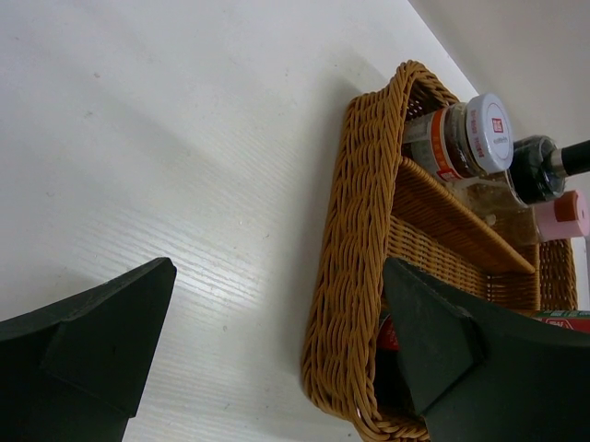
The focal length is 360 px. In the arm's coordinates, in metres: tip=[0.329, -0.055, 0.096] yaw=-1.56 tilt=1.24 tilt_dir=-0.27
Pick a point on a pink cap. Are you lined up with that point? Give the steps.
Pink cap: pixel (564, 215)
Spot straight below the gripper: (190, 282)
Gap right in the image ≈ 0.317 m
Gap up in the image ≈ 0.074 m
Image right, in the arm's axes = (cos(yaw), sin(yaw)) = (cos(-1.56), sin(-1.56)) = (0.011, -1.000)
Image up, in the arm's axes = (-sin(yaw), cos(yaw)) = (1.000, 0.011)
Move = gap right * image right + gap up * image up = 0.317 * (0.011, -1.000) + 0.074 * (1.000, 0.011) = (0.077, -0.316) m
Goal = tip + move = (0.329, -0.055) + (0.077, -0.316) = (0.406, -0.371) m
Length of the move = sqrt(0.077^2 + (-0.316)^2) = 0.325 m
Lined up (within 0.02 m)? 0.325 >= 0.02, so no
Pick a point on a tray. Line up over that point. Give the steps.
Tray: pixel (355, 277)
Spot straight below the gripper: (190, 282)
Gap right in the image ≈ 0.093 m
Gap up in the image ≈ 0.005 m
Image right, in the arm's axes = (cos(yaw), sin(yaw)) = (cos(-1.56), sin(-1.56)) = (0.011, -1.000)
Image up, in the arm's axes = (-sin(yaw), cos(yaw)) = (1.000, 0.011)
Move = gap right * image right + gap up * image up = 0.093 * (0.011, -1.000) + 0.005 * (1.000, 0.011) = (0.006, -0.093) m
Goal = tip + move = (0.329, -0.055) + (0.006, -0.093) = (0.335, -0.148) m
Length of the move = sqrt(0.006^2 + (-0.093)^2) = 0.093 m
Lined up before moving (within 0.02 m)? 0.093 >= 0.02, so no
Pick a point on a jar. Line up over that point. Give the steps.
Jar: pixel (470, 138)
Spot straight below the gripper: (190, 282)
Gap right in the image ≈ 0.164 m
Gap up in the image ≈ 0.107 m
Image right, in the arm's axes = (cos(yaw), sin(yaw)) = (cos(-1.56), sin(-1.56)) = (0.011, -1.000)
Image up, in the arm's axes = (-sin(yaw), cos(yaw)) = (1.000, 0.011)
Move = gap right * image right + gap up * image up = 0.164 * (0.011, -1.000) + 0.107 * (1.000, 0.011) = (0.109, -0.163) m
Goal = tip + move = (0.329, -0.055) + (0.109, -0.163) = (0.438, -0.218) m
Length of the move = sqrt(0.109^2 + (-0.163)^2) = 0.196 m
Lined up before moving (within 0.02 m)? 0.196 >= 0.02, so no
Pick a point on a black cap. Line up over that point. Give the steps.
Black cap: pixel (539, 168)
Spot straight below the gripper: (190, 282)
Gap right in the image ≈ 0.241 m
Gap up in the image ≈ 0.098 m
Image right, in the arm's axes = (cos(yaw), sin(yaw)) = (cos(-1.56), sin(-1.56)) = (0.011, -1.000)
Image up, in the arm's axes = (-sin(yaw), cos(yaw)) = (1.000, 0.011)
Move = gap right * image right + gap up * image up = 0.241 * (0.011, -1.000) + 0.098 * (1.000, 0.011) = (0.101, -0.240) m
Goal = tip + move = (0.329, -0.055) + (0.101, -0.240) = (0.430, -0.295) m
Length of the move = sqrt(0.101^2 + (-0.240)^2) = 0.260 m
Lined up before moving (within 0.02 m)? 0.260 >= 0.02, so no
